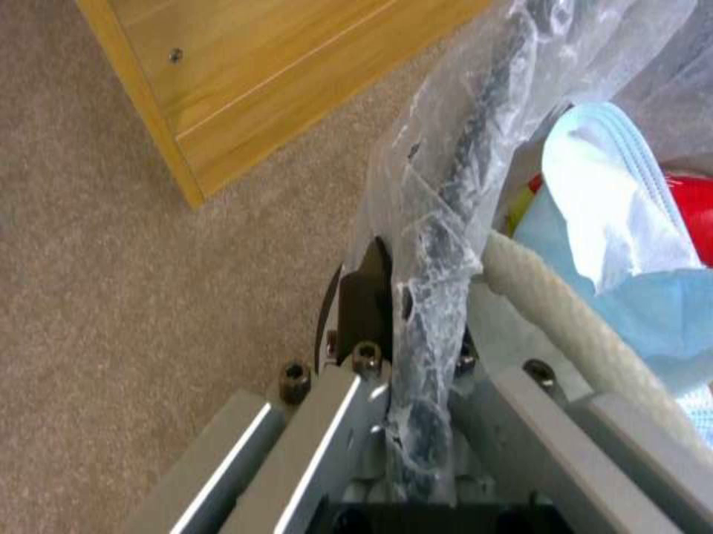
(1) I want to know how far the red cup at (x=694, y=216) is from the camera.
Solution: The red cup at (x=694, y=216) has a depth from the camera of 0.148 meters.
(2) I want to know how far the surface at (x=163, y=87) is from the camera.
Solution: The surface at (x=163, y=87) has a depth from the camera of 0.335 meters.
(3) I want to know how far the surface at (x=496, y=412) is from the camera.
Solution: The surface at (x=496, y=412) has a depth from the camera of 0.089 meters.
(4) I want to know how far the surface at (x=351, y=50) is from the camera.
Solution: The surface at (x=351, y=50) has a depth from the camera of 0.396 meters.
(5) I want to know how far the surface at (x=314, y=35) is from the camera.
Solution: The surface at (x=314, y=35) has a depth from the camera of 0.364 meters.
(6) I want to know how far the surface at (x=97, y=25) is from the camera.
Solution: The surface at (x=97, y=25) has a depth from the camera of 0.227 meters.
